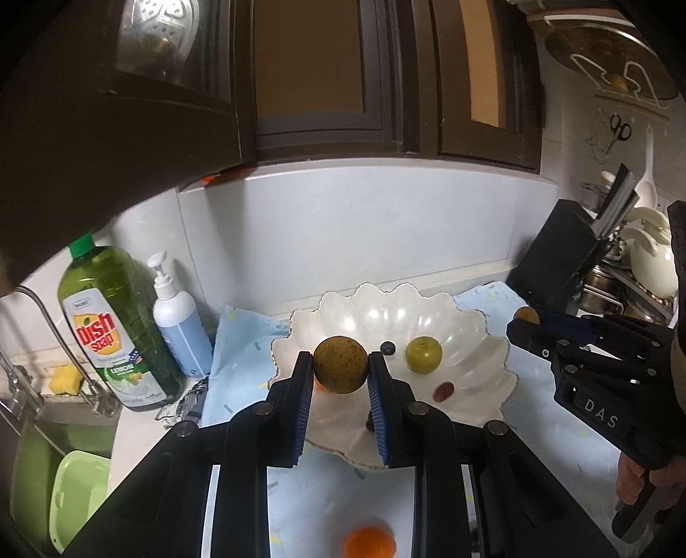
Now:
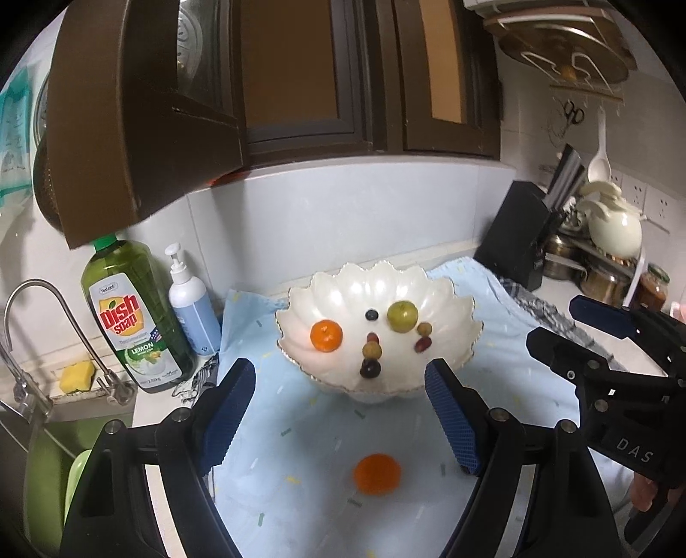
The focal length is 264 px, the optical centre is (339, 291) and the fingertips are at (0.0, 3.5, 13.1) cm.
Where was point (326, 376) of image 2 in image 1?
[323, 424]
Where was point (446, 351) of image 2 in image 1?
[470, 403]
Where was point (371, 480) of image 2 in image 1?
[362, 554]
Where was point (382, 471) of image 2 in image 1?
[375, 549]
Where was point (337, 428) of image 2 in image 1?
[330, 488]
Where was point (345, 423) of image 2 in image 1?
[341, 483]
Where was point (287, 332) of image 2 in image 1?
[284, 368]
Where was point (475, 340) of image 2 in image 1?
[507, 396]
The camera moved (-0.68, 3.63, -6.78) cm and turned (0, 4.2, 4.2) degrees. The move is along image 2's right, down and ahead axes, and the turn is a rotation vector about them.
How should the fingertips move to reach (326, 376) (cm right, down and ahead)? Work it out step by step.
In image 1: (323, 424)
Lens distortion: too large to triangulate
Depth by eye ≈ 32.6 cm
Right of the camera ≈ -1.7 cm
Down from the camera ≈ 10.8 cm
From the fingertips = (right, down, depth) − fingertips = (-1.7, 10.8, 32.6) − (0.0, 3.5, 13.1) = (-1.7, 7.3, 19.5) cm
Between the fingers? no
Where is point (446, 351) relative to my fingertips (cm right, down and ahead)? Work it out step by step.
In image 1: (470, 403)
Lens distortion: too large to triangulate
Depth by eye ≈ 34.0 cm
Right of the camera ≈ 14.9 cm
Down from the camera ≈ 8.3 cm
From the fingertips = (right, down, depth) − fingertips = (14.9, 8.3, 34.0) − (0.0, 3.5, 13.1) = (14.9, 4.8, 20.9) cm
Between the fingers? no
